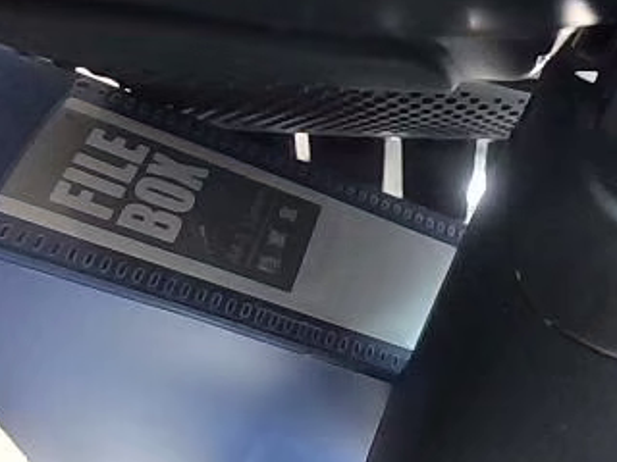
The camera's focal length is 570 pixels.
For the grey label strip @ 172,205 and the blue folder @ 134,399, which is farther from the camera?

blue folder

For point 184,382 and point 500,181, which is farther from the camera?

point 184,382

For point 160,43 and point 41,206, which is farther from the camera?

point 41,206

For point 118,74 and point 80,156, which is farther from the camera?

point 80,156

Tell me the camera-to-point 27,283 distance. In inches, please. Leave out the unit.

3.5

